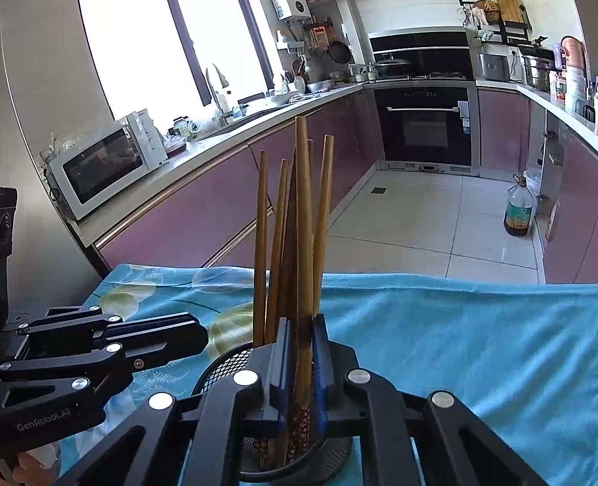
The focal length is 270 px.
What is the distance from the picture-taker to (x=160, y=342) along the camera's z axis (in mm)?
111

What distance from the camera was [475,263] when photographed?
3.887ft

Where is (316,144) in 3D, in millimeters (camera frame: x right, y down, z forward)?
(100, -570, 1503)

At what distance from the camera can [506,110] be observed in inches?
53.41

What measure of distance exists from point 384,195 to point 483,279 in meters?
1.022

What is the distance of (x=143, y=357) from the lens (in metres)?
0.099

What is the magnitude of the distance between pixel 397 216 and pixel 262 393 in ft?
5.725

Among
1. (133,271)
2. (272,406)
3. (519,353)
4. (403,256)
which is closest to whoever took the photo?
(272,406)

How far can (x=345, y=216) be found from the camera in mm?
1833

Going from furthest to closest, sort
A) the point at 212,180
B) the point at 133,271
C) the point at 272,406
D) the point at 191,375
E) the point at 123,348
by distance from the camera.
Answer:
the point at 212,180
the point at 133,271
the point at 191,375
the point at 123,348
the point at 272,406

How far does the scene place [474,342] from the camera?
0.203 metres

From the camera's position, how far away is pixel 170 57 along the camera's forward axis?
129.3 centimetres

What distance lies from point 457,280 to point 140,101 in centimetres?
167.3

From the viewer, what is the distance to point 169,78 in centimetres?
133.6

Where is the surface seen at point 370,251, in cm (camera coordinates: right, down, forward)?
(39.7, 4.5, 148.1)

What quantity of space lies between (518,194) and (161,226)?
1.681 meters

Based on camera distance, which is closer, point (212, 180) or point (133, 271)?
point (133, 271)

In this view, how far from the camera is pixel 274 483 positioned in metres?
0.148

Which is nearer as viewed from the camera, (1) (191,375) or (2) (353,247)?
(1) (191,375)

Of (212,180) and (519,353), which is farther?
(212,180)

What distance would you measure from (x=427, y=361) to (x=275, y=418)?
19.6 cm

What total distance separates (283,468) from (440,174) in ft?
7.661

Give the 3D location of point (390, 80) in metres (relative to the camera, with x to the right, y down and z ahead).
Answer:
(0.705, -1.275, 1.773)
